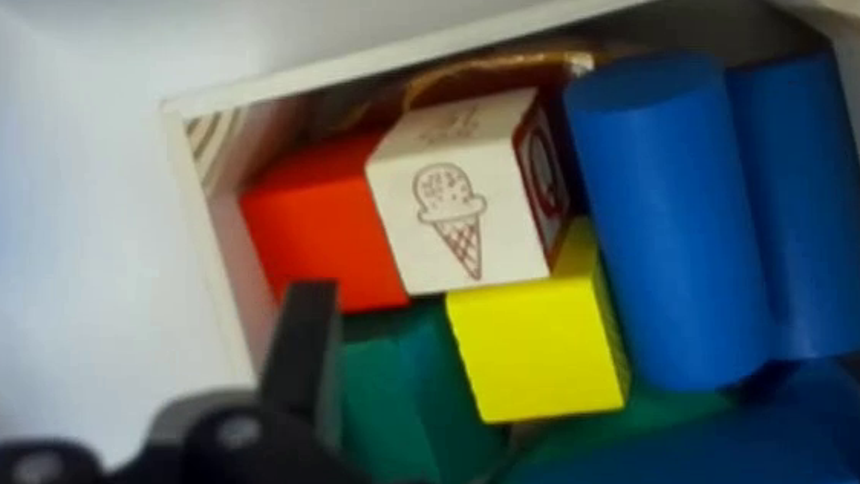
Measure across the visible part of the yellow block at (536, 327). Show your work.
Actual size ≈ 3.1 cm
Endpoints: (459, 347), (610, 310)
Size in pixels = √((610 - 459)² + (347 - 310)²) = 155 px
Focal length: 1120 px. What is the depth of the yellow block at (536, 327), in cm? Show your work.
Depth = focal length × actual size / size in pixels = 1120 × 3.1 / 155 = 22.4 cm
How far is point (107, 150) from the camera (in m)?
0.278
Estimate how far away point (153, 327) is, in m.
0.282
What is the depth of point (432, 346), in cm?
21.8
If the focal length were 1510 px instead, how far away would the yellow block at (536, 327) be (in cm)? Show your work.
Depth = focal length × actual size / size in pixels = 1510 × 3.1 / 155 = 30.2 cm
